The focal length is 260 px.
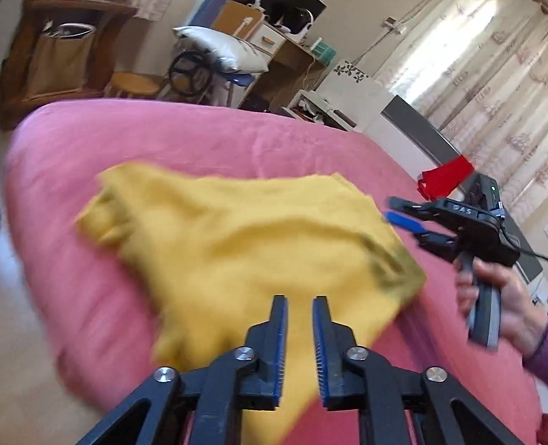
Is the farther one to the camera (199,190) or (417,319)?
(417,319)

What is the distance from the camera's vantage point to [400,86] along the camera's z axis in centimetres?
159.9

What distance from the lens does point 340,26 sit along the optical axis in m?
1.715

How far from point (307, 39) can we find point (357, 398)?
7.716ft

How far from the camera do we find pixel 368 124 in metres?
1.775

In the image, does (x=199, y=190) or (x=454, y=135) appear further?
(x=454, y=135)

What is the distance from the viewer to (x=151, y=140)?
27.4 centimetres

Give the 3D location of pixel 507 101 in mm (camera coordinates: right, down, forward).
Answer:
(1613, -908, 1178)

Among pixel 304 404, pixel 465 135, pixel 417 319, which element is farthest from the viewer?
pixel 465 135

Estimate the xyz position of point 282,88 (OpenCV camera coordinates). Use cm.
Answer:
(5.0, -111.0, 199.6)

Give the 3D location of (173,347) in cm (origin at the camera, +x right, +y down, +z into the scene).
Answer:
(-5.5, 6.5, 12.4)

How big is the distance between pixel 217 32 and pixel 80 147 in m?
0.879

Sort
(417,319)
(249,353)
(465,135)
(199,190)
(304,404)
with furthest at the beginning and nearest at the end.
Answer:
1. (465,135)
2. (417,319)
3. (199,190)
4. (304,404)
5. (249,353)

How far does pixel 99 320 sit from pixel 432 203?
325 millimetres

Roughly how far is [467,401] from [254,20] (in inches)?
66.76

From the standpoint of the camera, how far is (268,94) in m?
2.051

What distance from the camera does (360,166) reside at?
30.25 inches

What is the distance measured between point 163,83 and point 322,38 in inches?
60.73

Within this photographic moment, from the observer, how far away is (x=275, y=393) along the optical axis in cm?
6.1

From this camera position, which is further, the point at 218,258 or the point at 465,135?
the point at 465,135

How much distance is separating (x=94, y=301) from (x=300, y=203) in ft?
0.795

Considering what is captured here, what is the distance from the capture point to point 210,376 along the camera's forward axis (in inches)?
2.48

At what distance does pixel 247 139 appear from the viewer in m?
0.425
